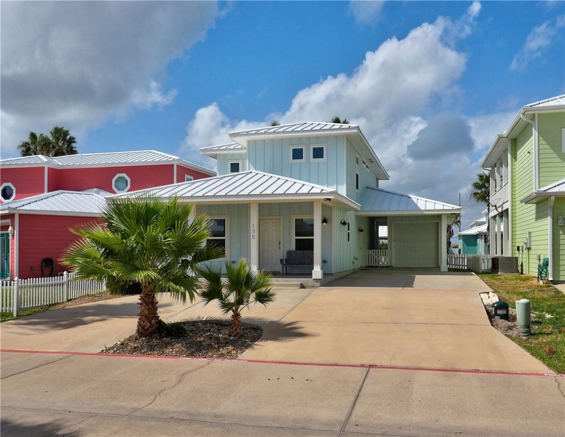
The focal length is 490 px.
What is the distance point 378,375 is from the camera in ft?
22.3

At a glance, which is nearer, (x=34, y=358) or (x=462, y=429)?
(x=462, y=429)

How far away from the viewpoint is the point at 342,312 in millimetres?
11203

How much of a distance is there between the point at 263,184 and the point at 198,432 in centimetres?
1221

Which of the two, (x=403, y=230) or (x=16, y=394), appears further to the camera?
(x=403, y=230)

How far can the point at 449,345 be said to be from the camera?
8.24 metres

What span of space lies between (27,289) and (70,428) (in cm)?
879

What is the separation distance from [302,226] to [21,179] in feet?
61.4

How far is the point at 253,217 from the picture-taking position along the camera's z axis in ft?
53.4

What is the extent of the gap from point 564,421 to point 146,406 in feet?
15.2

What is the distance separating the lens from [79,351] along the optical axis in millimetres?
8719

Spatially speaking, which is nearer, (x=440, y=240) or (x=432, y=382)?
(x=432, y=382)

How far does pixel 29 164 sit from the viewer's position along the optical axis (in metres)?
27.9

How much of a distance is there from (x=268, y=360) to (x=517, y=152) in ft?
59.6

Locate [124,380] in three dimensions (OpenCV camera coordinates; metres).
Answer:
(-2.27, 2.32, 6.95)

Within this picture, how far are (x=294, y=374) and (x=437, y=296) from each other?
7.15m

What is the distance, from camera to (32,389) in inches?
259

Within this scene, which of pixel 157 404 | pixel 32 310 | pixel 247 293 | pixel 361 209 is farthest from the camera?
pixel 361 209

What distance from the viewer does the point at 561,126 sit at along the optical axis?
17.8m

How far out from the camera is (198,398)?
607 cm

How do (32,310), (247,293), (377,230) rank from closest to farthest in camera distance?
(247,293) → (32,310) → (377,230)

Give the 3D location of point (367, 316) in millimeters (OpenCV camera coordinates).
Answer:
(1870, 2153, 10703)

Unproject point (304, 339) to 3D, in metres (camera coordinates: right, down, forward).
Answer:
(0.40, 2.23, 8.95)
